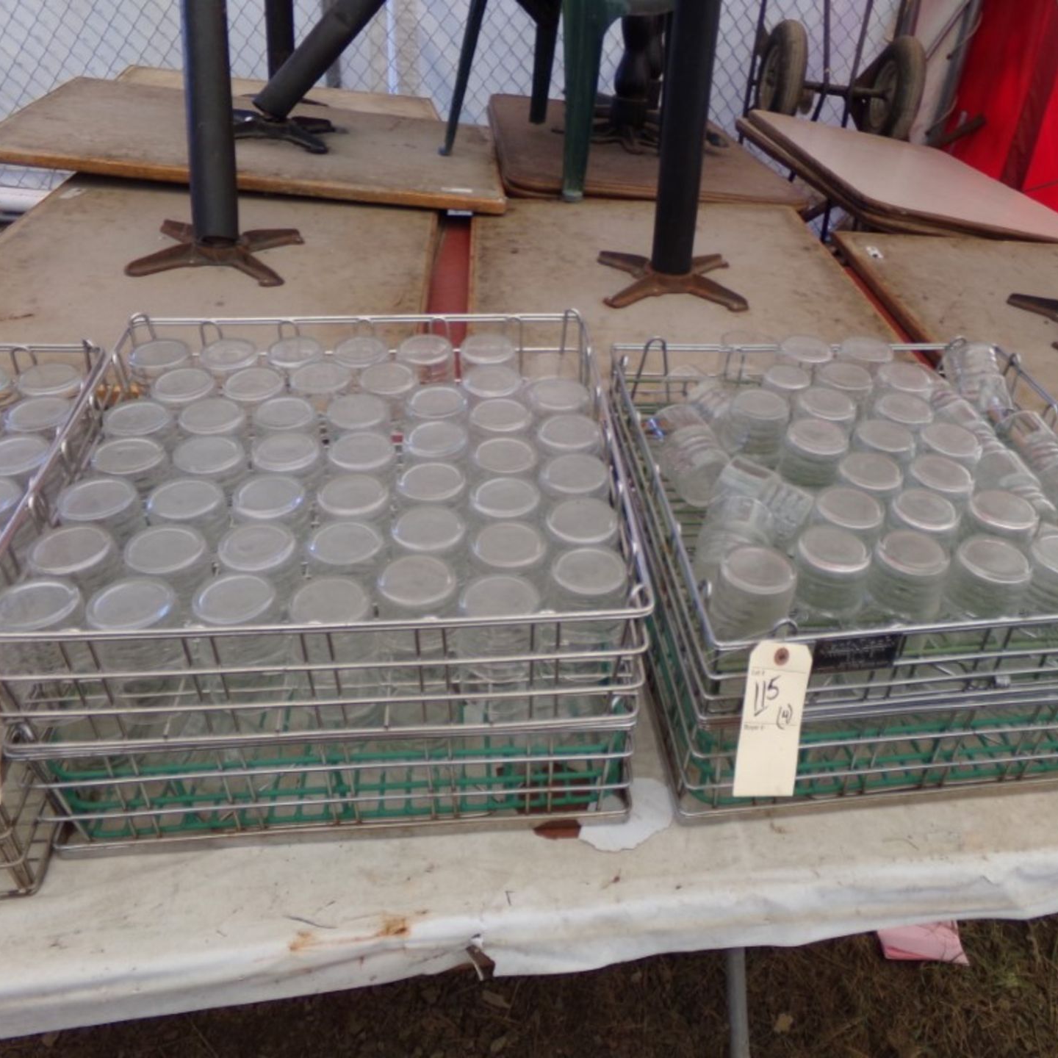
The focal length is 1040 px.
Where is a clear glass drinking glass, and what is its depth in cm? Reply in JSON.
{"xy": [33, 618], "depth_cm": 77.1}
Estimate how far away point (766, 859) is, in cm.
87.0
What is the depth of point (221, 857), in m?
0.839
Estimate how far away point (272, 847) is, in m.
0.848
